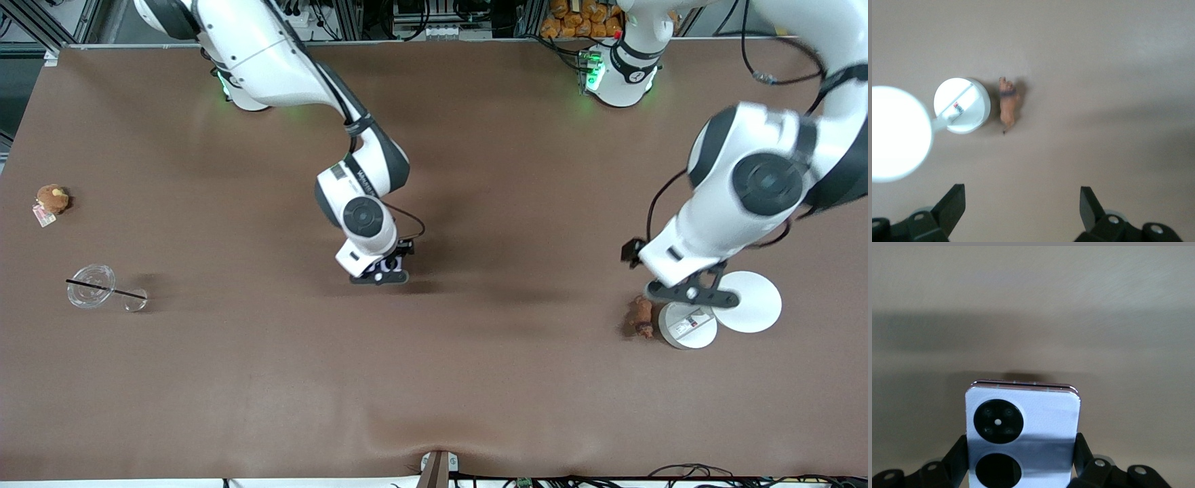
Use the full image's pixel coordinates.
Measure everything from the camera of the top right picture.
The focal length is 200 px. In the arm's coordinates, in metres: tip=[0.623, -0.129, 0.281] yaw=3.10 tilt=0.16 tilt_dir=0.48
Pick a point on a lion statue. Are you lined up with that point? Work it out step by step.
Lion statue: at (1008, 104)
Spot straight below the gripper: (1047, 129)
Offset right in the picture ≈ -0.070 m
Offset up in the picture ≈ 0.062 m
Picture right, in the arm's axes = (cos(yaw), sin(yaw)) = (cos(3.10), sin(3.10)) = (-0.999, 0.042)
Picture up, in the arm's axes = (-sin(yaw), cos(yaw)) = (-0.042, -0.999)
Move = offset right × picture right + offset up × picture up = -0.070 × (-0.999, 0.042) + 0.062 × (-0.042, -0.999) = (0.067, -0.065) m
Goal = tip + move = (0.623, -0.129) + (0.067, -0.065) = (0.690, -0.194) m
Length of the move = √(0.067² + (-0.065)²) = 0.093 m
Lined up (within 0.02 m)? 0.093 ≥ 0.02, so no
